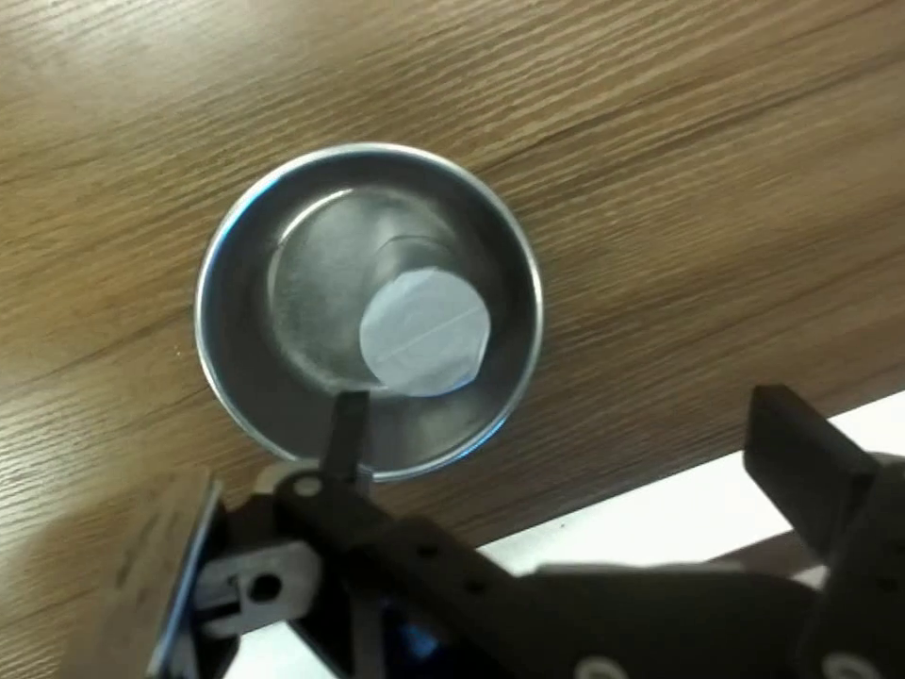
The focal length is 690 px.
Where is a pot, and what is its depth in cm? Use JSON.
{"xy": [238, 315], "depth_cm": 26.8}
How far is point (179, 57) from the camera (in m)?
0.249
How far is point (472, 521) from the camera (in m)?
0.314
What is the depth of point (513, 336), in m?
0.272
